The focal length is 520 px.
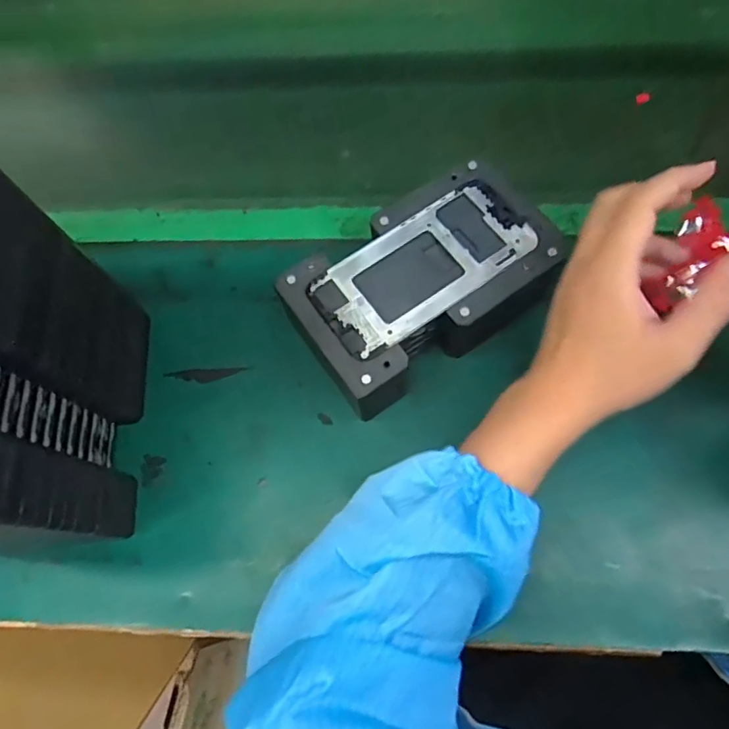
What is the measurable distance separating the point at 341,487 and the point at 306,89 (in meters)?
0.39

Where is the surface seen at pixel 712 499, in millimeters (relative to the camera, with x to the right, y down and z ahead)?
(252, 97, 376)

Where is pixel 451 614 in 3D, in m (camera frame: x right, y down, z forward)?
(0.049, 0.139, 0.290)

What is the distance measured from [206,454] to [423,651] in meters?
0.21

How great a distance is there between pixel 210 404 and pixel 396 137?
29.5 centimetres

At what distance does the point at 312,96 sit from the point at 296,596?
0.45m

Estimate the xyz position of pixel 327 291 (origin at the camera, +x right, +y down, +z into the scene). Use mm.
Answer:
(-26, -52, 369)

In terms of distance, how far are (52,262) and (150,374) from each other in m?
0.13

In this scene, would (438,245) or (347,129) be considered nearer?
(438,245)

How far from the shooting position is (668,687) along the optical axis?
0.36 meters

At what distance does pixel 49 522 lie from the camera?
286mm

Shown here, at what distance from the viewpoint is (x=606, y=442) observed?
383 mm

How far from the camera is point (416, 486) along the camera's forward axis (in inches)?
11.65

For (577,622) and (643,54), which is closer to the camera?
(577,622)

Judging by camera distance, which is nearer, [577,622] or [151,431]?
[577,622]

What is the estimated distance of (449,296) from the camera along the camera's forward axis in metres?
0.36

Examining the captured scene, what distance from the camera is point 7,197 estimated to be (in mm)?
277

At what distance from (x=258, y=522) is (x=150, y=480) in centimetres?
8.7

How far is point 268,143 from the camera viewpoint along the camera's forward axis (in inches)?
19.94

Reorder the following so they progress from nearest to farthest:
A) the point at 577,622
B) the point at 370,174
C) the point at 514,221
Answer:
1. the point at 577,622
2. the point at 514,221
3. the point at 370,174

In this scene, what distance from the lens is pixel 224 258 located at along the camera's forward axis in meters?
0.45

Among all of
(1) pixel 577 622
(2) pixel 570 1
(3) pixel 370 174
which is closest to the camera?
(1) pixel 577 622

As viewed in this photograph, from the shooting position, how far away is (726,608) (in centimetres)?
33.2
